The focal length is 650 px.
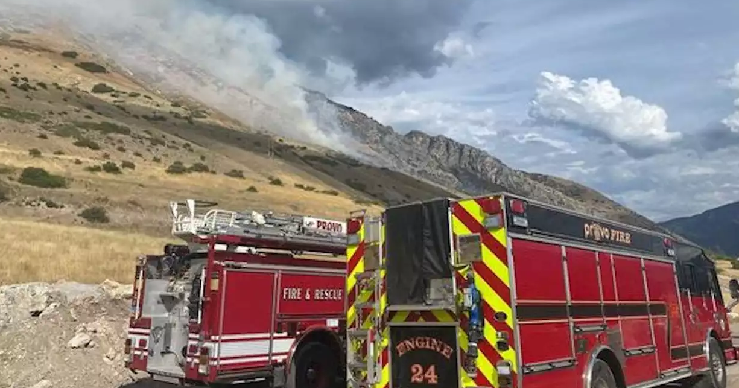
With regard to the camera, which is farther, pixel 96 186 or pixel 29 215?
pixel 96 186

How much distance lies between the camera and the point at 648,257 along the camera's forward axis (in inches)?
405

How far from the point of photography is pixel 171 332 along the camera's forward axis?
9896mm

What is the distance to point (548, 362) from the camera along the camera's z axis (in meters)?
7.01

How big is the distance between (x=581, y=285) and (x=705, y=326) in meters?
5.35

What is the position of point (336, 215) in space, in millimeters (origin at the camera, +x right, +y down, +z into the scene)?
(-2519, 1683, 49994)

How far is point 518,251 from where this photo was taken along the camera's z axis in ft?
23.0

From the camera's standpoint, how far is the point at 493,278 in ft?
22.5

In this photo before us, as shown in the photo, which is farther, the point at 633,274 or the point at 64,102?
the point at 64,102

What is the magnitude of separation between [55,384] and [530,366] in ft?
28.4

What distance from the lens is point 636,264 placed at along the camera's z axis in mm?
9723

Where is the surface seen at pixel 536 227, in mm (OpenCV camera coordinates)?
(1923, 383, 7432)

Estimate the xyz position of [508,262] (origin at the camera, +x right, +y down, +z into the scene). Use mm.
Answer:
(1472, 726, 6800)

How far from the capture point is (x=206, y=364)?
9.19 meters

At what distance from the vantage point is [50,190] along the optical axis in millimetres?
35344

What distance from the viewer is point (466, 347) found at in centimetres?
689

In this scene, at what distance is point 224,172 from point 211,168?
1322mm

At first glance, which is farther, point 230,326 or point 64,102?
point 64,102

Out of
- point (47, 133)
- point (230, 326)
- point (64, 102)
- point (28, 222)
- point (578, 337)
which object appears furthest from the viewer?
point (64, 102)

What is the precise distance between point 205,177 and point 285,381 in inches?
1758

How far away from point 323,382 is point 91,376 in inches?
173

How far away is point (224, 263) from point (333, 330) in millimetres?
2567

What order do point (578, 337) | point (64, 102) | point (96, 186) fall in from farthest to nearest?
point (64, 102) > point (96, 186) > point (578, 337)
